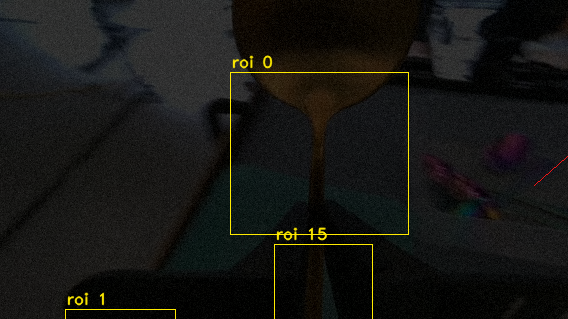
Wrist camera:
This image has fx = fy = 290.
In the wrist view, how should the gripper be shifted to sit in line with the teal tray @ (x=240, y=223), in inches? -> 2.4 left and 4.6 down
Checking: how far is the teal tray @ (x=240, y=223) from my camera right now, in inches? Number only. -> 12.5
